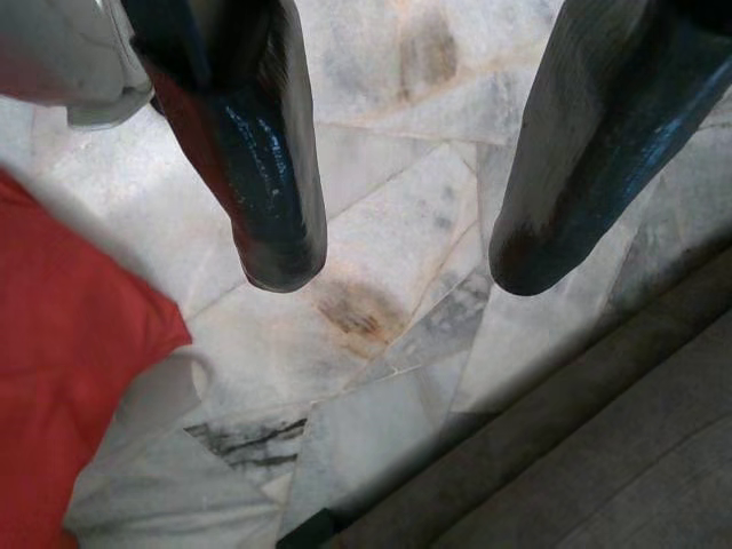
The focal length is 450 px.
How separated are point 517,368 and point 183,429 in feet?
2.102

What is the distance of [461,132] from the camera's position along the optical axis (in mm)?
697

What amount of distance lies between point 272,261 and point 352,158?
23.84 inches

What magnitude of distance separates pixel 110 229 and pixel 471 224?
54.6 cm

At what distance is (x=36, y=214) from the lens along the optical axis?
0.516 m

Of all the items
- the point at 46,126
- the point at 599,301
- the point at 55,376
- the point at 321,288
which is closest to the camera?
the point at 55,376

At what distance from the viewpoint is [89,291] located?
52.4 cm

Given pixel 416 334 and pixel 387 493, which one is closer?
pixel 416 334

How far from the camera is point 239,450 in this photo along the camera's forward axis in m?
0.794

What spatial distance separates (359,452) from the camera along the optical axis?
0.876m

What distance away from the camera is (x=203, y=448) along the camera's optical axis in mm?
772

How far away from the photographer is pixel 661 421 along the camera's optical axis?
0.654 meters

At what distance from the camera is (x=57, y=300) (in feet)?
1.590

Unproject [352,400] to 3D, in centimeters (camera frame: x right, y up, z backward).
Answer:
(-3.2, -22.1, -82.6)

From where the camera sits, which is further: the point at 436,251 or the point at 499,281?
the point at 436,251

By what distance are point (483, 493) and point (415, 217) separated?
47.6 centimetres

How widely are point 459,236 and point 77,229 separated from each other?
565 millimetres

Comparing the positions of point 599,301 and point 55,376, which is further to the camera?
point 599,301

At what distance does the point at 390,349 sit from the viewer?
810 mm

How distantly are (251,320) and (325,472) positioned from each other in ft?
1.189

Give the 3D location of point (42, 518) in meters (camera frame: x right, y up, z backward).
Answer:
(-0.290, -0.211, -0.396)

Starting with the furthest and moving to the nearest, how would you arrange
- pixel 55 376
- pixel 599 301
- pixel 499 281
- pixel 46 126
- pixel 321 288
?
pixel 599 301, pixel 321 288, pixel 46 126, pixel 55 376, pixel 499 281

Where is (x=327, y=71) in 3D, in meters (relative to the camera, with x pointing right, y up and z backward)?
(-0.057, 0.282, -0.606)
